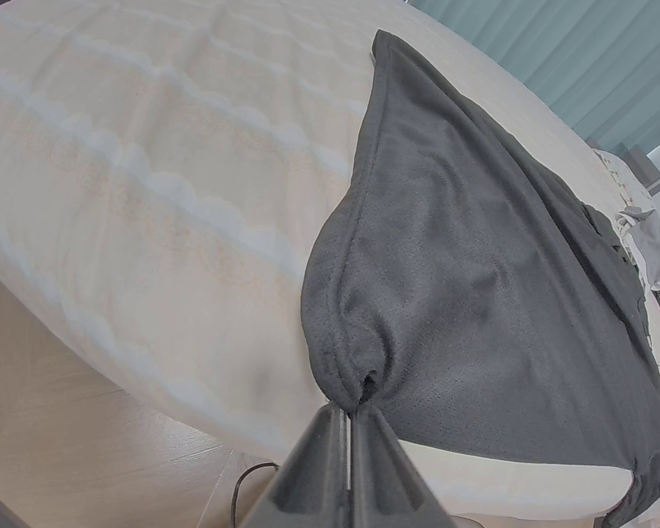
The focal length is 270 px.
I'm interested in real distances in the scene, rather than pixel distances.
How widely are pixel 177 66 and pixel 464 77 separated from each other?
0.498 metres

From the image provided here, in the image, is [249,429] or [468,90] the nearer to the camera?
[249,429]

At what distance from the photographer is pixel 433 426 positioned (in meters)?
0.111

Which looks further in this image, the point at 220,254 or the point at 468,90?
the point at 468,90

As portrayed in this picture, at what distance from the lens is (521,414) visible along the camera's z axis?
0.126 m

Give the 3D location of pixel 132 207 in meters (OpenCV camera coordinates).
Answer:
(-0.091, -0.026, 0.108)

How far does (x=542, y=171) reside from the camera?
28.0 cm

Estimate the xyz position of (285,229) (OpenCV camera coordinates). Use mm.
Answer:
(-21, -17, 130)

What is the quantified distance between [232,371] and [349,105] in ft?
0.683

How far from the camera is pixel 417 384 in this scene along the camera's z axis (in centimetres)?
11.4

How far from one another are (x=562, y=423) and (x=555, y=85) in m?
1.805

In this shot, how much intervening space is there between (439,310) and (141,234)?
0.476ft

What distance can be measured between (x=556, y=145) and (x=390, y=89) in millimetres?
572

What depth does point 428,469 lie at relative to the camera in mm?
109

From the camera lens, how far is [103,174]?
0.355 feet

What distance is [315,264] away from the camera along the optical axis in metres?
0.123

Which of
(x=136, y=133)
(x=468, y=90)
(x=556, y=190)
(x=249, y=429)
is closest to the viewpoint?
(x=249, y=429)

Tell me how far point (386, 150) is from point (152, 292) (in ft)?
0.536

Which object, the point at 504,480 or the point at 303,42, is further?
the point at 303,42

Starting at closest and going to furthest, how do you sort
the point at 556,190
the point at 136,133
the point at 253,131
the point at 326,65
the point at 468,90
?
the point at 136,133 < the point at 253,131 < the point at 326,65 < the point at 556,190 < the point at 468,90

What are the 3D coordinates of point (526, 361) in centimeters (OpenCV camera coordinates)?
(12.4, 6.1, 14.0)

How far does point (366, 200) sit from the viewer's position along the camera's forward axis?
0.150 meters

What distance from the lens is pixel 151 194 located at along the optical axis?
0.114 metres
